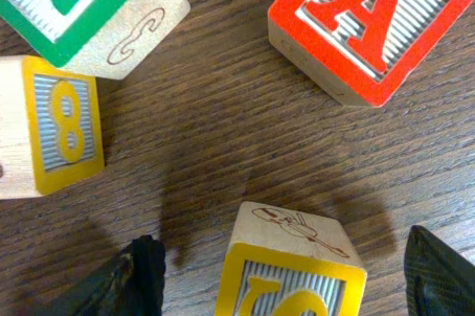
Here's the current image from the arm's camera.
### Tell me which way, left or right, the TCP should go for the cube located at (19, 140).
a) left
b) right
a

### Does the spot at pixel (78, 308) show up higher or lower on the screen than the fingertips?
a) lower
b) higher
a

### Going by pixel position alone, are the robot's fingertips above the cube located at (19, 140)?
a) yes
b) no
b

